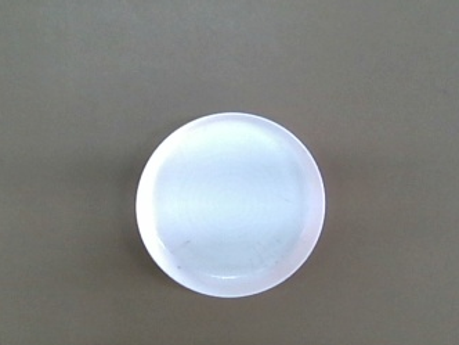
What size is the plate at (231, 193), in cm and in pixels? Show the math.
Actual size ≈ 18.4 cm
Opposite edges: (164, 271), (296, 139)
Size in pixels = √((296 − 164)² + (271 − 139)²) = 187 px
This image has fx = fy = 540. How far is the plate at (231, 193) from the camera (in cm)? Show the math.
Depth = focal length × actual size ÷ size in pixels = 540 × 18.4 ÷ 187 = 53.1 cm
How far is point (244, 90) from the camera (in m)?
0.518
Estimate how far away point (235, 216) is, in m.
0.537
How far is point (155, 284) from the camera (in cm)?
55.1
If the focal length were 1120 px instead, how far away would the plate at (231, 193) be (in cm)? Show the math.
Depth = focal length × actual size ÷ size in pixels = 1120 × 18.4 ÷ 187 = 110.2 cm
